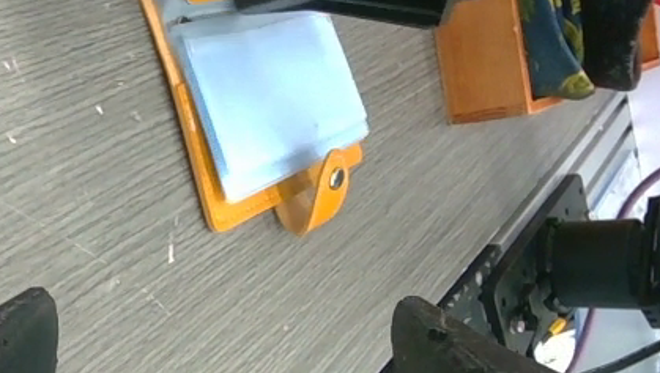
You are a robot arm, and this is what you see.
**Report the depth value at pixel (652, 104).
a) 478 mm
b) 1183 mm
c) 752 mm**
c

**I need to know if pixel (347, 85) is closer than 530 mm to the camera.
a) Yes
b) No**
a

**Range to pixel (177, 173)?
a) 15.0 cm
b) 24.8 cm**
b

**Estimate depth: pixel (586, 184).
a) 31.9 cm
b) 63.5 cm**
b

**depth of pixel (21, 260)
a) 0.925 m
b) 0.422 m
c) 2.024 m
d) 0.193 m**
d

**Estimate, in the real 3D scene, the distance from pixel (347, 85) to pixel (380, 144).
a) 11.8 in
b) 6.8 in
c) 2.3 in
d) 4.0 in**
c

